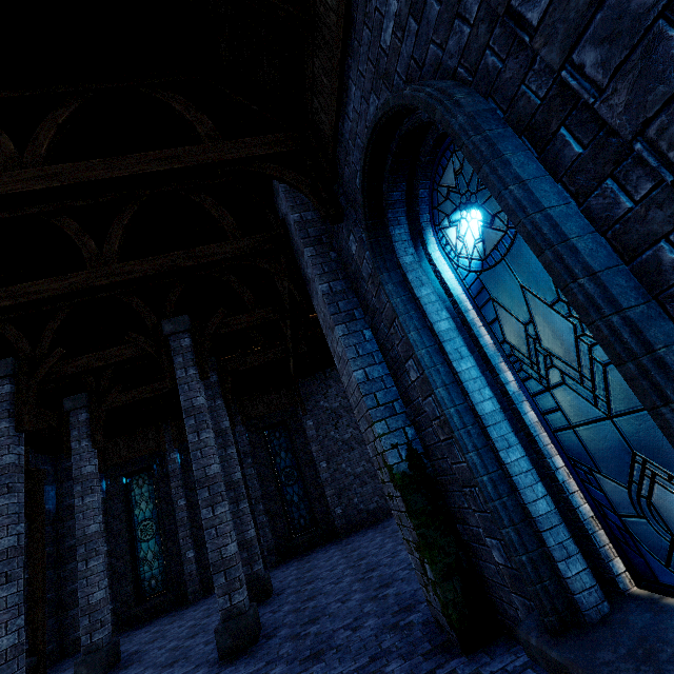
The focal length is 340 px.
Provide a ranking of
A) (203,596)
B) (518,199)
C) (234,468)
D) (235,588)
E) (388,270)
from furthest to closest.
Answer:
(203,596)
(234,468)
(235,588)
(388,270)
(518,199)

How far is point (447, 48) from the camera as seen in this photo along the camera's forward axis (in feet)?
7.22

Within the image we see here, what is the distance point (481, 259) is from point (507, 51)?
4.96 ft

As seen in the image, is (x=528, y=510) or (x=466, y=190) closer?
(x=528, y=510)

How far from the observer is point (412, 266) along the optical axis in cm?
349

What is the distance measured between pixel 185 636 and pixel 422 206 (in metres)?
11.3

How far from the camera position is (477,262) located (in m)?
3.07

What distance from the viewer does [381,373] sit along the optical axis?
490cm

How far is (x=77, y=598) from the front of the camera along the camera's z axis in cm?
1236

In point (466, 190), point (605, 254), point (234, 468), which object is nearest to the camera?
point (605, 254)

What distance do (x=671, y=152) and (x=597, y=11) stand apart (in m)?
0.65

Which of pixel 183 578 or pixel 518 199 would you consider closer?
pixel 518 199

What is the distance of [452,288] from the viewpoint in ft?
11.2

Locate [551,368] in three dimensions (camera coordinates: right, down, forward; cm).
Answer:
(166, 24, 261)

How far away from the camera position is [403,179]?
3.33 meters

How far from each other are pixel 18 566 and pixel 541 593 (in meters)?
9.20

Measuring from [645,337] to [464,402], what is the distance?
5.73 ft

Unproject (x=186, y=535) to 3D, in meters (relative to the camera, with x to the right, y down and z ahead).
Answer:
(-5.98, 7.92, 13.44)

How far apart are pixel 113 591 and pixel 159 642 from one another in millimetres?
5437

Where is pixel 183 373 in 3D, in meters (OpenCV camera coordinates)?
(-3.79, 0.90, 8.33)

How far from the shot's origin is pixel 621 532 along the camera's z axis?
2.42 m

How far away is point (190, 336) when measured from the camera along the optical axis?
8.84 metres

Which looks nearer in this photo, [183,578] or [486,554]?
[486,554]
